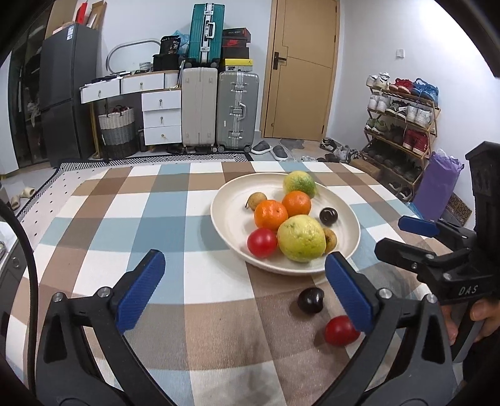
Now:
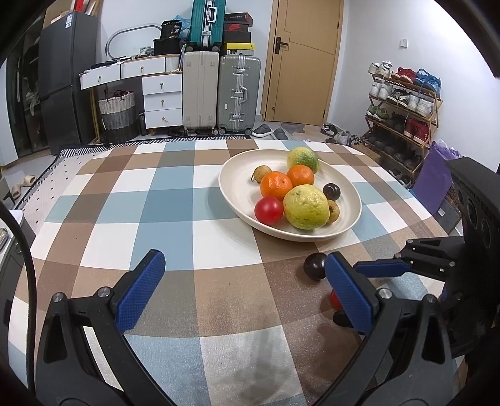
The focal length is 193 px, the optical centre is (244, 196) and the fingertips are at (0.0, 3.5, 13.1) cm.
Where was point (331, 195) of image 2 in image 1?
[329, 219]
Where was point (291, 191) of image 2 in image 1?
[286, 223]
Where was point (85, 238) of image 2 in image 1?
[78, 265]
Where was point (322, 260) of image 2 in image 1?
[316, 295]
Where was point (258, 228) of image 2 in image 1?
[250, 262]
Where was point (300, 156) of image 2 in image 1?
[297, 181]
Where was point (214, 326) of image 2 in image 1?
[203, 360]
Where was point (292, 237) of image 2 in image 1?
[286, 272]
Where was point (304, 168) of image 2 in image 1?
[300, 194]
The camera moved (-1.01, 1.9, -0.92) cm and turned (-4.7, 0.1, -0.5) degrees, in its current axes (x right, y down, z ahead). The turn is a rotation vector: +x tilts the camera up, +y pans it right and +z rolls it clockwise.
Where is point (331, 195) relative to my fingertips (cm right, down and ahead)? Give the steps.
Match in image 1: (329, 219)
Lens distortion: too large to triangulate
Depth: about 28.1 cm
Right of the camera: about 13.7 cm
Down from the camera: about -0.1 cm
Offset = (right, down, depth) - fingertips = (13.7, -0.1, 28.1) - (0.0, 3.5, 13.1) = (13.7, -3.6, 15.0) cm
Between the fingers? no
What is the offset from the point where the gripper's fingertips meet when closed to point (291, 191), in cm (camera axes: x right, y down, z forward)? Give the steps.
Match in image 1: (286, 223)
Lens distortion: small
Corrected for the turn = (286, 223) rotated by (4.7, -0.1, 0.5) degrees = (285, 207)
Disparity in y = 207 - 191 = 16 px
Pixels from centre = 207 - 196 = 11 px
Depth = (focal length * move down - pixels from centre * move ahead) / disparity = (193 * 1.9 - 11 * (-0.92)) / 16 = (366.7 - (-10.12)) / 16 = 376.82 / 16 = 23.6 cm
Right of the camera: about 5.9 cm
Down from the camera: about -0.6 cm
Offset = (right, down, depth) - fingertips = (5.9, -0.6, 23.6) - (0.0, 3.5, 13.1) = (5.9, -4.1, 10.5) cm
Between the fingers? no
